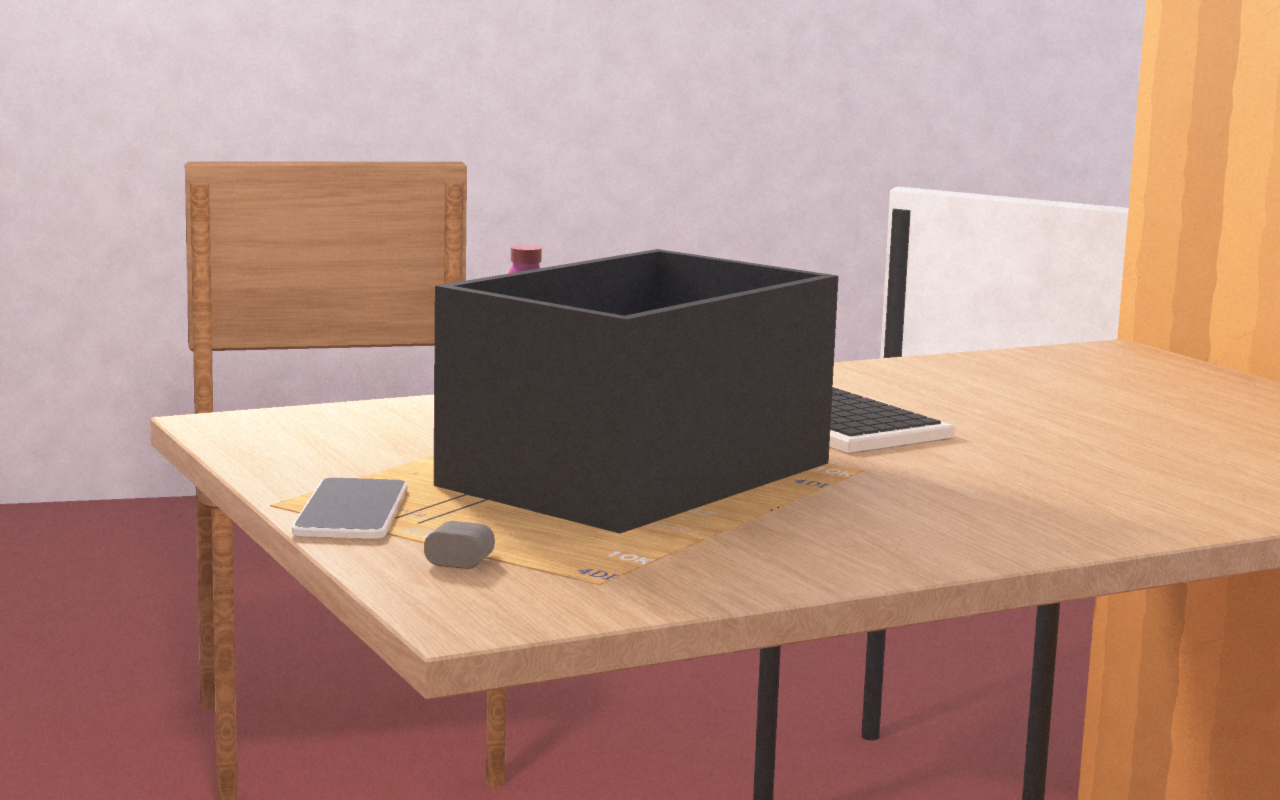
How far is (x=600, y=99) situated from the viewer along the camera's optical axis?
4.345m

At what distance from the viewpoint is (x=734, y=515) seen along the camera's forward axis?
5.334 ft

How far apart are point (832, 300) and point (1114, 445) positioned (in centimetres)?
34.1

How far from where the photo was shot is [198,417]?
6.228 feet

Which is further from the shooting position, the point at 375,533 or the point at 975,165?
the point at 975,165

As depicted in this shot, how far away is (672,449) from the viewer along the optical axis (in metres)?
1.604

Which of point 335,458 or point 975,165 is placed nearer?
point 335,458

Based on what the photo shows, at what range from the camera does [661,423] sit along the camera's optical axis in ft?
5.204

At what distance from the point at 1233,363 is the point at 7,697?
1.953 metres

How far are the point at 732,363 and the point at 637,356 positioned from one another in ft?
0.428

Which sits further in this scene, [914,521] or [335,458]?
[335,458]

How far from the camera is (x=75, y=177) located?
13.418ft

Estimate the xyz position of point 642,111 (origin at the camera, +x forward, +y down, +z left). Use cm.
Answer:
(437.6, -62.8, -0.5)

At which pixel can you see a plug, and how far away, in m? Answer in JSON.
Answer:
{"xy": [459, 544], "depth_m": 1.464}

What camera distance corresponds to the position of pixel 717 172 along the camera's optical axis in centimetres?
445.3

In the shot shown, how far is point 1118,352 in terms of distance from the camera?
7.691 ft

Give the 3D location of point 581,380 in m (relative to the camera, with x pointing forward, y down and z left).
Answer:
(1.566, -0.015, 0.046)

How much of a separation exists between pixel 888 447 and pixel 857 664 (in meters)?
1.615
